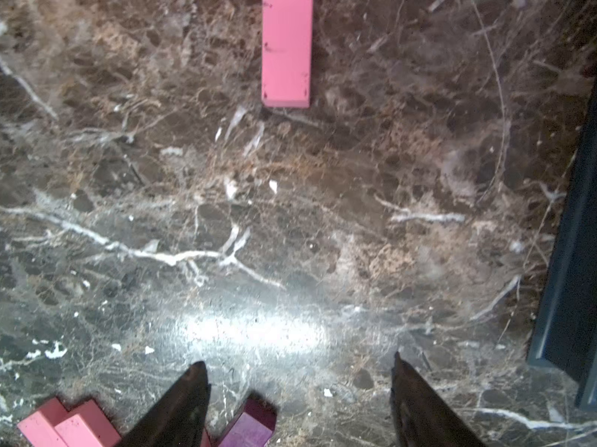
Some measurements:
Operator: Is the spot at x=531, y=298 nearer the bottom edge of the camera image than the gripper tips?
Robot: No.
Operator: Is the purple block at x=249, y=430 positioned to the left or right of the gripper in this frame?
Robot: Left, I think.
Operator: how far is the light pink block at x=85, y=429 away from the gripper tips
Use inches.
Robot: The fingertips are 9.2 in from the light pink block at x=85, y=429.
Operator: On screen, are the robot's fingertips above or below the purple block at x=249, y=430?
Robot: In the image, the robot's fingertips are above the purple block at x=249, y=430.
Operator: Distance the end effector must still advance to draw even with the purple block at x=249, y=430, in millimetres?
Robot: I'd say 48 mm.
